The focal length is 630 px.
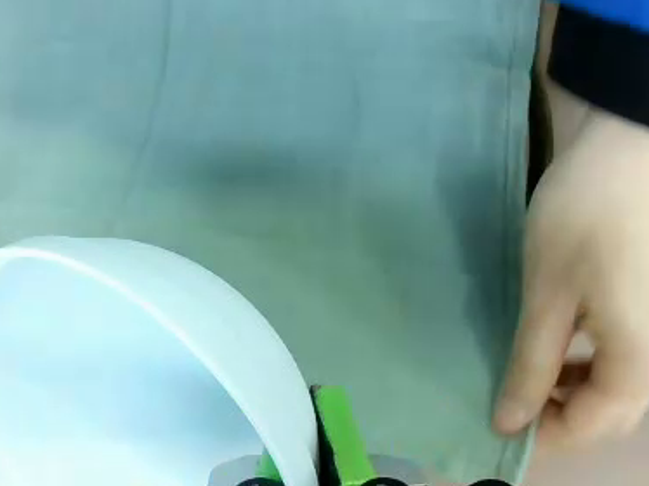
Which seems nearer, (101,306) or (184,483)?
(101,306)

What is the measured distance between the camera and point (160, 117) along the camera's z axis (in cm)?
35.5

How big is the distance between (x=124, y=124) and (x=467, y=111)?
19.7cm

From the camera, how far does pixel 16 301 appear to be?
0.534ft

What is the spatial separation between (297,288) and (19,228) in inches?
6.54

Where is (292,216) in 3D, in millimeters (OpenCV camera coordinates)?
(-17, -15, 340)

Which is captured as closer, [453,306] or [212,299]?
[212,299]

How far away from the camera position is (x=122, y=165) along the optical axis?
35.5 cm

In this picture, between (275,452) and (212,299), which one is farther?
(212,299)

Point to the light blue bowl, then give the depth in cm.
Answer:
[108,386], 18.1 cm

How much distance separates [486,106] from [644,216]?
0.127 m

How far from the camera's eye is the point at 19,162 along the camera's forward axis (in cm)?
35.6

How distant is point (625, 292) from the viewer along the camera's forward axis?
0.704 feet

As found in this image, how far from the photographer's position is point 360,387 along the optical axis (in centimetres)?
31.5

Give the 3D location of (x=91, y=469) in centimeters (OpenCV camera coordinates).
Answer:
(-7.5, 7.3, 18.4)

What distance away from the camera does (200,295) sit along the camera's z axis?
136mm

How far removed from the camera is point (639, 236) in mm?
207

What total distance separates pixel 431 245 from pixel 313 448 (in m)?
0.203
